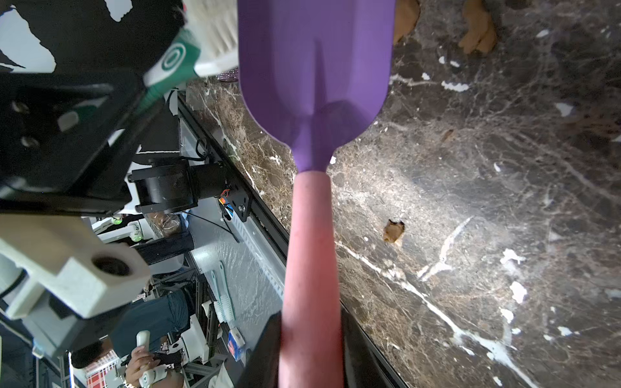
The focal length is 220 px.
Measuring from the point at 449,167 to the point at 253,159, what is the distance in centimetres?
29.2

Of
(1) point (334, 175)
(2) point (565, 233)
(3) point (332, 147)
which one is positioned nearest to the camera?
(3) point (332, 147)

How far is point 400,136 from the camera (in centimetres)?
18.8

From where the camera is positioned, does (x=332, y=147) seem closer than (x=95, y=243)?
Yes

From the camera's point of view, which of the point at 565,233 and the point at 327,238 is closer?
the point at 327,238

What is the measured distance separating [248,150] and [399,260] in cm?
28.7

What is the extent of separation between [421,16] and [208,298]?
37.50 inches

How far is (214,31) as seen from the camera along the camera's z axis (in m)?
0.110

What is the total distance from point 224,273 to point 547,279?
61.9cm

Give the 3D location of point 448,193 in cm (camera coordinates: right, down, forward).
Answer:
(11.1, -0.5, 17.0)

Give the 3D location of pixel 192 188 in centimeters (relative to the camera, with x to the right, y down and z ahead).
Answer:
(-21.2, -1.9, 40.1)

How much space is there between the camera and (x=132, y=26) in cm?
46.3

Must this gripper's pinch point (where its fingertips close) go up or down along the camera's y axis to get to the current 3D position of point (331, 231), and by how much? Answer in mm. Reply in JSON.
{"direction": "up", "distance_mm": 38}

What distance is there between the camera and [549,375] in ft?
0.487

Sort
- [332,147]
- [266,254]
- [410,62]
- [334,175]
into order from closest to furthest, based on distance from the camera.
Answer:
1. [332,147]
2. [410,62]
3. [334,175]
4. [266,254]

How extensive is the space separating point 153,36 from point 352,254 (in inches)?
24.30

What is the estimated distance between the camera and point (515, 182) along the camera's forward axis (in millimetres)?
141

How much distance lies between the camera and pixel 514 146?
0.138 metres

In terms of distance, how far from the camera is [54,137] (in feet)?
0.416

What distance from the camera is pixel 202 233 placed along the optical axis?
2.246ft

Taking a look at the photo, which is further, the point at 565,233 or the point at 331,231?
the point at 565,233

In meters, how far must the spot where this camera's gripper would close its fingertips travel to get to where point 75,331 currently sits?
0.117

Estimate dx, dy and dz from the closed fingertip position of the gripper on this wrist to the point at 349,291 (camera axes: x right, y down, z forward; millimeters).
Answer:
(52, 56, 175)

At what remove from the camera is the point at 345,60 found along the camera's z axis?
107 mm

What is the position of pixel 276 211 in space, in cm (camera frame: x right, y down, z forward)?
(-5.0, 1.9, 35.5)

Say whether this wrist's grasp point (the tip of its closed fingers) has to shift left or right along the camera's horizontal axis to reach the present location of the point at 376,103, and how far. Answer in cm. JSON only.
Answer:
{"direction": "right", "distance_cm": 3.3}

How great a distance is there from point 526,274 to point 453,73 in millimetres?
138
